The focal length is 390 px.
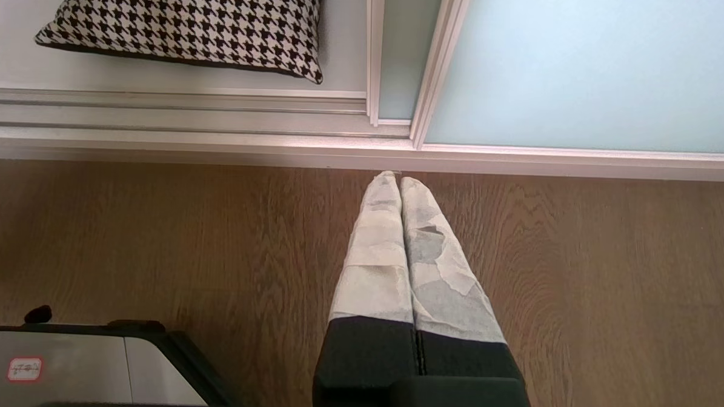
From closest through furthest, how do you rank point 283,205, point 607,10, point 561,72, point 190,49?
point 607,10 < point 561,72 < point 190,49 < point 283,205

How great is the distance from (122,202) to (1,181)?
0.226 m

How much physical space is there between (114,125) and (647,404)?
96.9 cm

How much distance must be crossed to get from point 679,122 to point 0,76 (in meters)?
1.060

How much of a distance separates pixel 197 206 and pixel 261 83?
0.784ft

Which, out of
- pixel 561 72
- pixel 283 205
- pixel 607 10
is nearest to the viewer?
pixel 607 10

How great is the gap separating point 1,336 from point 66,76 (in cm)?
47.8

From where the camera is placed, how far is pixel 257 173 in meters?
0.696

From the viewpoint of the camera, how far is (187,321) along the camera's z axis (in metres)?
0.629

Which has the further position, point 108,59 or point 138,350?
point 108,59

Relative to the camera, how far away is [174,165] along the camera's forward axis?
2.298ft

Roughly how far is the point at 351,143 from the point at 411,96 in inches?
5.28

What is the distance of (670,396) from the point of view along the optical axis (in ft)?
1.996

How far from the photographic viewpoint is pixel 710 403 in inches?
23.86

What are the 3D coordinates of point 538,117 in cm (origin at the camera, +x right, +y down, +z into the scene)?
(23.5, -11.4, 52.0)

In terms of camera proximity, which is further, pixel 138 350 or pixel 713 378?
pixel 713 378

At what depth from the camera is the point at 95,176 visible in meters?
0.695

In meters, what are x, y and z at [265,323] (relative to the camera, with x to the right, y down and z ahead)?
(-0.155, 0.195, 0.629)

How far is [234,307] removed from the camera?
635mm

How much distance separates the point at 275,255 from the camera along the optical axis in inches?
25.89

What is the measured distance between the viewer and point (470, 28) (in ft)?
1.173

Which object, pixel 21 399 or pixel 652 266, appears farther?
pixel 652 266

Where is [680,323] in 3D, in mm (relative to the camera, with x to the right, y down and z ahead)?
(527, 198, 638)
